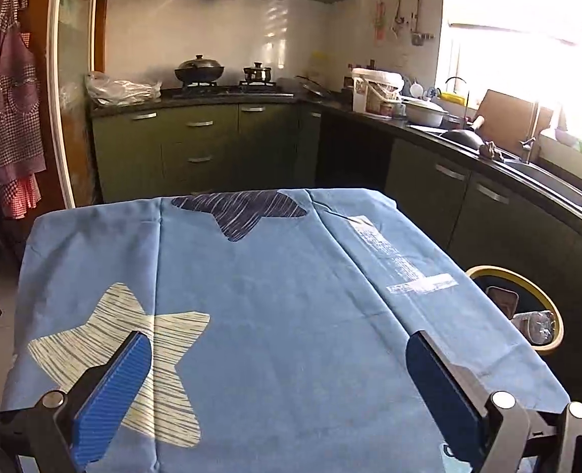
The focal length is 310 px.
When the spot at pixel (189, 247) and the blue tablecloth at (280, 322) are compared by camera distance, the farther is the spot at pixel (189, 247).
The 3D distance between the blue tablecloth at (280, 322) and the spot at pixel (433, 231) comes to 0.91m.
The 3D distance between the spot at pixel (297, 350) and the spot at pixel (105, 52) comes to 2.31m.
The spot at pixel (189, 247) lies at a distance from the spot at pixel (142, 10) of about 2.15m.
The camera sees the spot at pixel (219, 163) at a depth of 1.84m.
